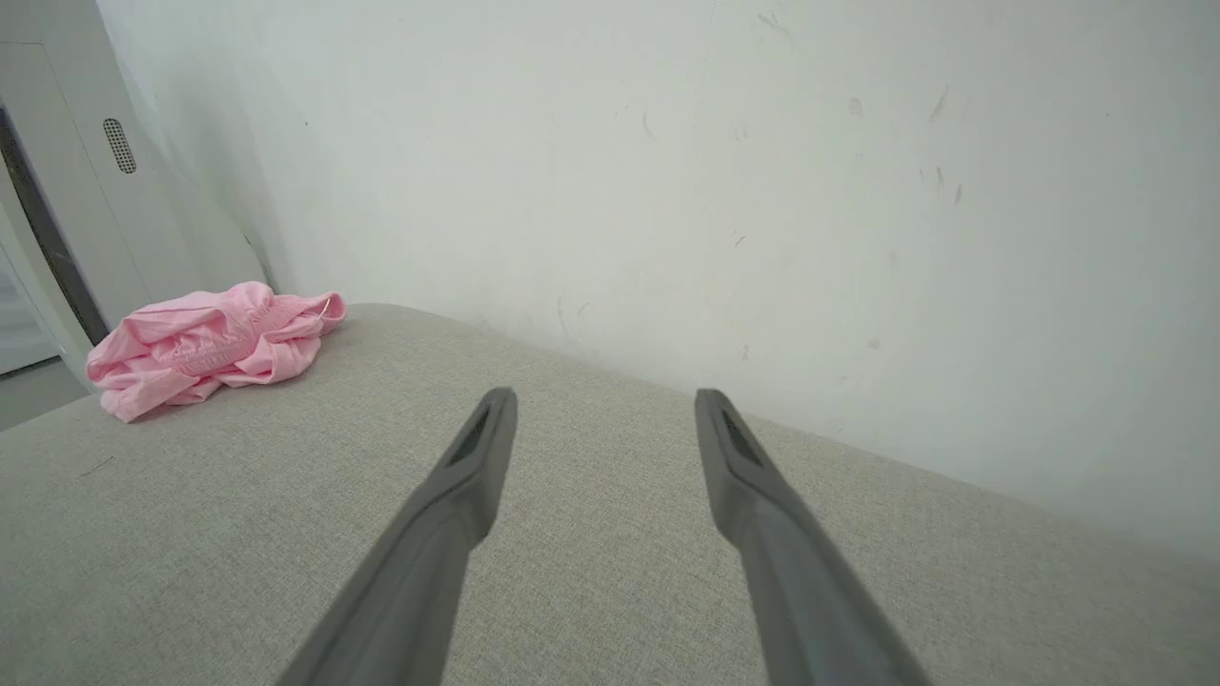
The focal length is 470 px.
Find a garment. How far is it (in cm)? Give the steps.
Pixel: (234, 336)
Endpoints: (203, 292), (228, 385)
Apparent size = √((228 - 203)² + (385 - 292)²) = 96 px
Physical size ≈ 8.4 cm
Depth = focal length × physical size / apparent size = 470 × 8.4 / 96 = 41.1 cm
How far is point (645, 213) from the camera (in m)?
0.542
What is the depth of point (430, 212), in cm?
72.7
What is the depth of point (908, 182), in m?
0.403
